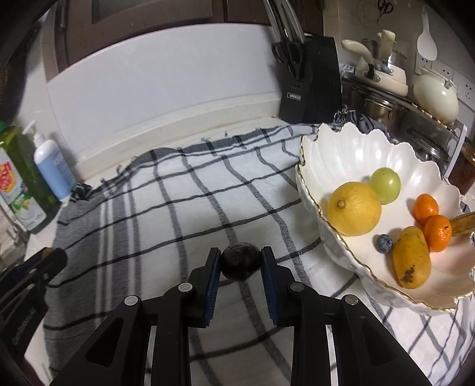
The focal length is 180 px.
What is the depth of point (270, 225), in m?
0.196
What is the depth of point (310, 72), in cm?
27.7
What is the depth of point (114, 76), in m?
0.218
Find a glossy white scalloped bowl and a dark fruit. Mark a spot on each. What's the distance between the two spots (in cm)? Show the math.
Glossy white scalloped bowl: pixel (356, 154), depth ≈ 23.2 cm
Dark fruit: pixel (239, 262), depth ≈ 10.7 cm
Gap in the image plane ≈ 20.9 cm
Depth gap = 23.2 − 10.7 = 12.5 cm
Straight-line distance = √(gap in the image plane² + depth gap²) = √(20.9² + 12.5²) = 24.4 cm
